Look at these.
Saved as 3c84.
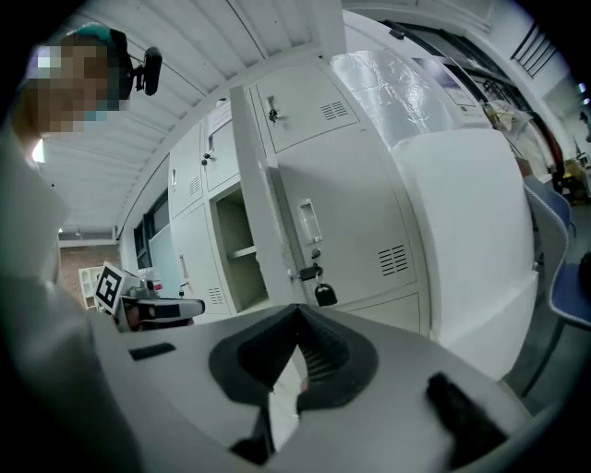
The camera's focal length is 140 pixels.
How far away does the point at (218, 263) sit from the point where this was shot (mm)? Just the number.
446
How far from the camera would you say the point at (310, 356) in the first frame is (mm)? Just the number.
81
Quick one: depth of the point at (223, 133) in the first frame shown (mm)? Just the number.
445
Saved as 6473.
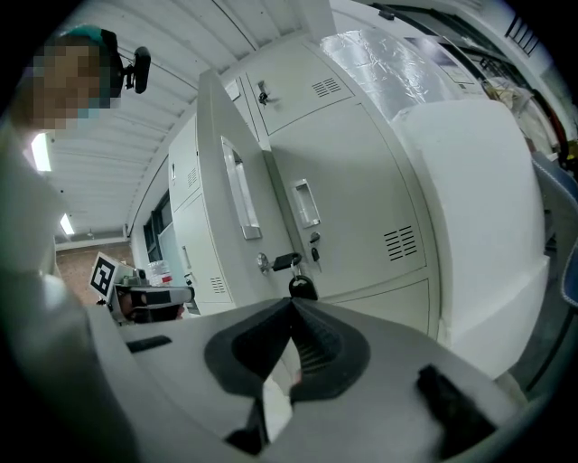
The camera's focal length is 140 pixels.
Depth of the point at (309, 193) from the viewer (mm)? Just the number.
301
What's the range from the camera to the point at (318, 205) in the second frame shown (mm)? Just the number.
296
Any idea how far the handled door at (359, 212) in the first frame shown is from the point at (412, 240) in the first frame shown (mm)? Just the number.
143
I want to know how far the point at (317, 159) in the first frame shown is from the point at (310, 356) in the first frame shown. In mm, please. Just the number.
384
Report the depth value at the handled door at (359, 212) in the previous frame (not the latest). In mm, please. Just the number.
308
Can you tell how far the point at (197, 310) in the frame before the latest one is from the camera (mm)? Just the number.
178
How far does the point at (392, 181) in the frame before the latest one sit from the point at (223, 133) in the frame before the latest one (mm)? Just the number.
611
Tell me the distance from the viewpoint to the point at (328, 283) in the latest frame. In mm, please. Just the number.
297
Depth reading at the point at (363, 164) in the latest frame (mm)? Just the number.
257
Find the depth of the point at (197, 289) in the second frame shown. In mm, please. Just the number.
523
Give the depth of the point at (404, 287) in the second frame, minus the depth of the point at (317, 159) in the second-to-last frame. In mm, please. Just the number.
-98
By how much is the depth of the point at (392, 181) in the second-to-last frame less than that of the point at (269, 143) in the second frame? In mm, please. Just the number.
53
